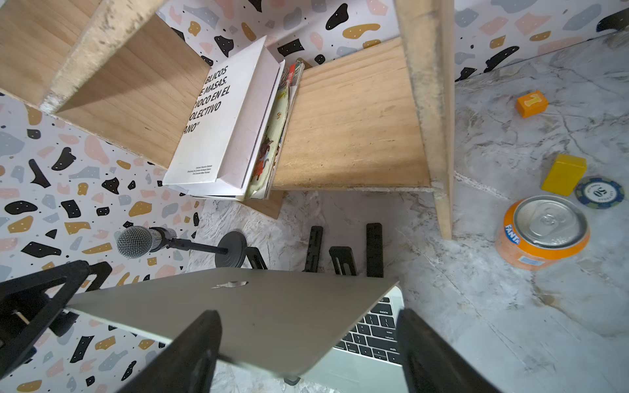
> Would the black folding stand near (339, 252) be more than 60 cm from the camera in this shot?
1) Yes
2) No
2
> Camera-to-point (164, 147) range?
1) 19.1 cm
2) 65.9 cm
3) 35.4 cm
3
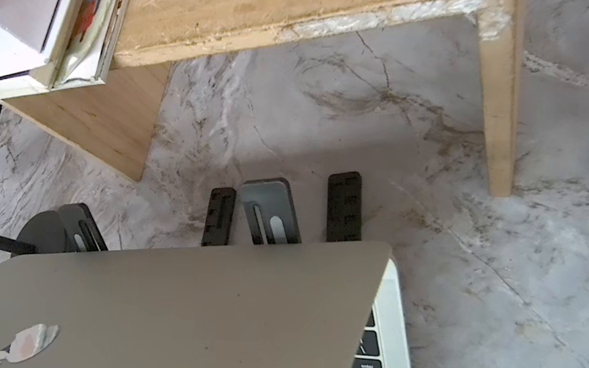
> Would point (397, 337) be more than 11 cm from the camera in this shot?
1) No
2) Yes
2
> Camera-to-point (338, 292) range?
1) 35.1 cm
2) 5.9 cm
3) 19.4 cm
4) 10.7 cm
3
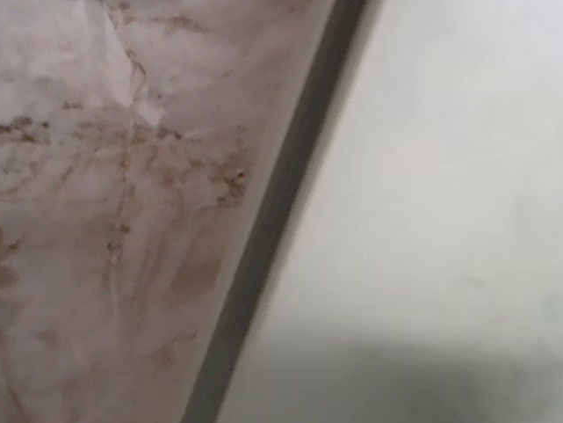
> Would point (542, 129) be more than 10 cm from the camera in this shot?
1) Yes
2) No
2
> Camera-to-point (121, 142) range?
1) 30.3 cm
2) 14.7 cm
2
